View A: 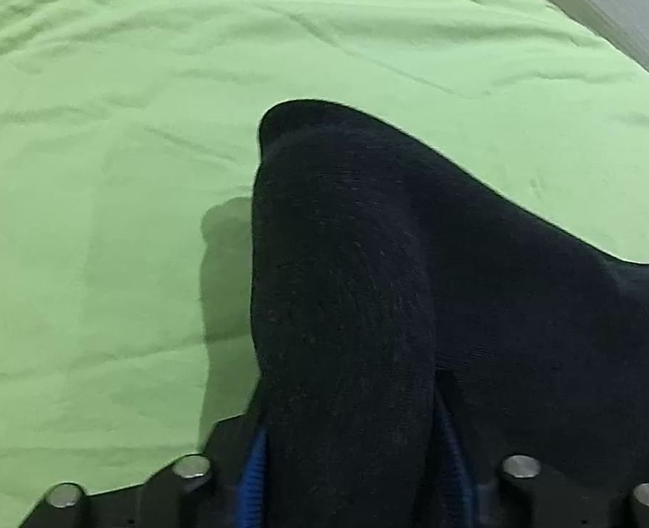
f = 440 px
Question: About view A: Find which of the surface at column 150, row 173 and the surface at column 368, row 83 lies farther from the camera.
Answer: the surface at column 368, row 83

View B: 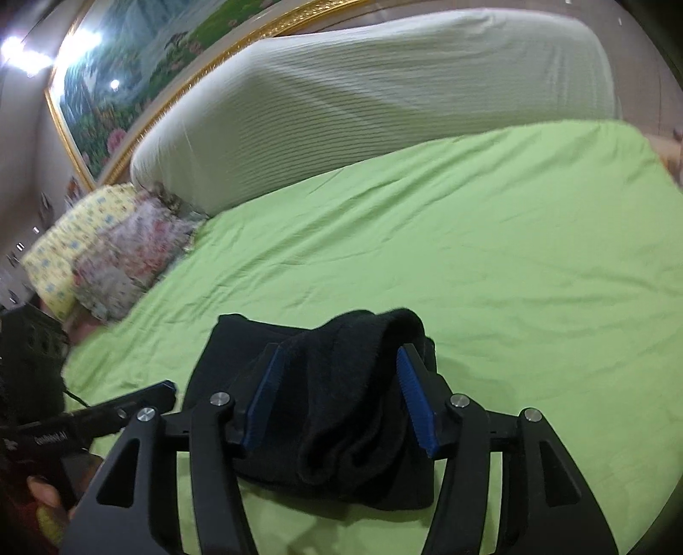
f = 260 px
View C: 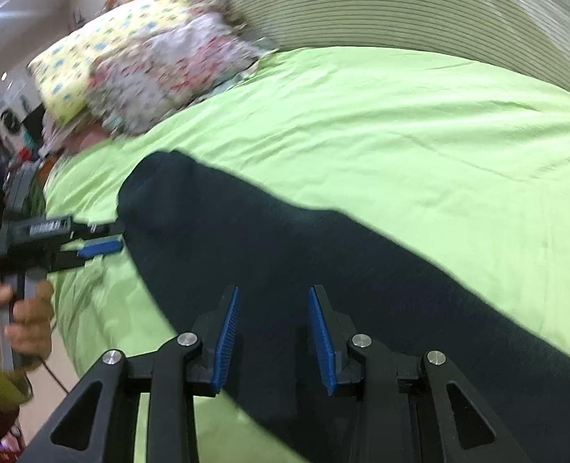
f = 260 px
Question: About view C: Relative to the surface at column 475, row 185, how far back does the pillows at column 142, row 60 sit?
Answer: 8.1 inches

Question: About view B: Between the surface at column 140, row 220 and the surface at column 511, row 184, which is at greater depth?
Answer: the surface at column 140, row 220

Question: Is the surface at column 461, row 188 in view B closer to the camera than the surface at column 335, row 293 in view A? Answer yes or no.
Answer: no

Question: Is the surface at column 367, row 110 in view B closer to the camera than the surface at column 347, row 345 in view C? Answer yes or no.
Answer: no

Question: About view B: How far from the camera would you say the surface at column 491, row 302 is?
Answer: 7.8 inches

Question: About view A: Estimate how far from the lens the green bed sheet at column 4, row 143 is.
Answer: 5.9 inches

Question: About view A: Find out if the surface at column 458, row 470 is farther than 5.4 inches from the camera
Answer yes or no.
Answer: no

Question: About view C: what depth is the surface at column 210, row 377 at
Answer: 2.6 inches

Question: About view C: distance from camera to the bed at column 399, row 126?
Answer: 10.4 inches

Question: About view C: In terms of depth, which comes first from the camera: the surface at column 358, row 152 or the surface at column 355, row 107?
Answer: the surface at column 358, row 152

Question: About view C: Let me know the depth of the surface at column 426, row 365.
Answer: 2.6 inches

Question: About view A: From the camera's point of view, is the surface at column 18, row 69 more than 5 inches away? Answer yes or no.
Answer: yes

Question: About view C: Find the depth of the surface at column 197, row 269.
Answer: 7.4 inches

